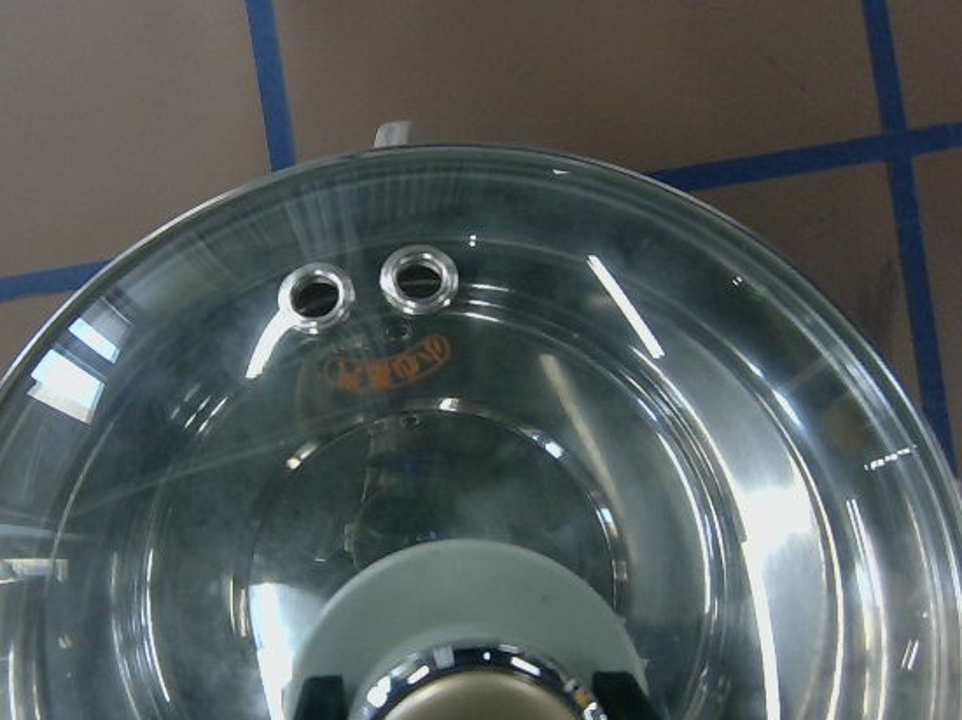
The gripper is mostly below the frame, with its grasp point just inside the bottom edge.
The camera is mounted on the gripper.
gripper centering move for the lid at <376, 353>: left 0.021 metres / up 0.071 metres
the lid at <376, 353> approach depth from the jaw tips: 0.086 metres
